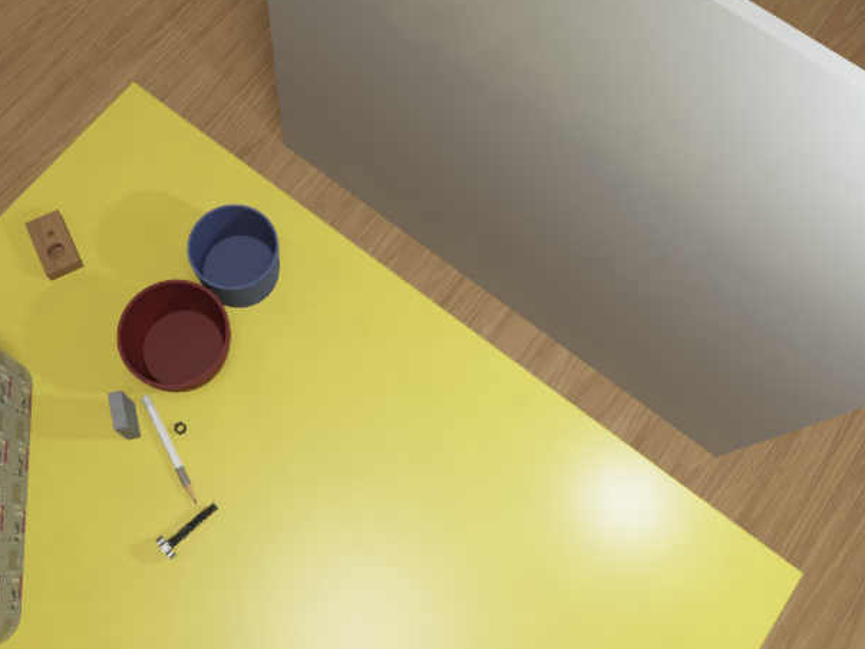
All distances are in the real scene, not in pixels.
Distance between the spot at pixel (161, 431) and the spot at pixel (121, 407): 7.4 centimeters
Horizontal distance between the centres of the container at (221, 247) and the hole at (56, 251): 22.1 centimeters
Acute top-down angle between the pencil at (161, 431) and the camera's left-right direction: 60 degrees
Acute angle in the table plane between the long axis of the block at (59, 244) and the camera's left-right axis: 62 degrees
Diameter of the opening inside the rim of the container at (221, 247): 9.8 centimeters
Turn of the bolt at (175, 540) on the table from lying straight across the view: 43 degrees
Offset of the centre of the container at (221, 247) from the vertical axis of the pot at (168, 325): 11.9 centimeters
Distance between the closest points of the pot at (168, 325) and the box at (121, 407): 2.1 centimeters
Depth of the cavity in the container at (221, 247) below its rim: 8.2 centimeters
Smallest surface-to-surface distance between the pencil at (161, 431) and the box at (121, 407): 0.9 centimeters
